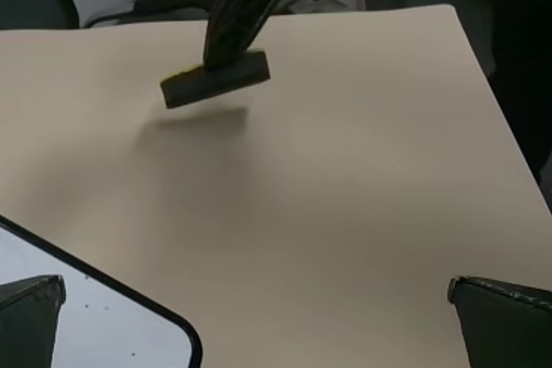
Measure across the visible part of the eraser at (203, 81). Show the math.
Actual span ≈ 7.2 cm
Endpoints: (163, 94), (267, 63)
Apparent span = √((267 − 163)² + (94 − 63)²) = 109 px
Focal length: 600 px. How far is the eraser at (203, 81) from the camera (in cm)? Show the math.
Distance = focal length × actual span / apparent span = 600 × 7.2 / 109 = 39.6 cm
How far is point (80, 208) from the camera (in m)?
0.347
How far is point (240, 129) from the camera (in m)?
0.394
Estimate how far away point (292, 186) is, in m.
0.341
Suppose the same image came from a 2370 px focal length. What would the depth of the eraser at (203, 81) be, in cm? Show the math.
Distance = focal length × actual span / apparent span = 2370 × 7.2 / 109 = 156.6 cm
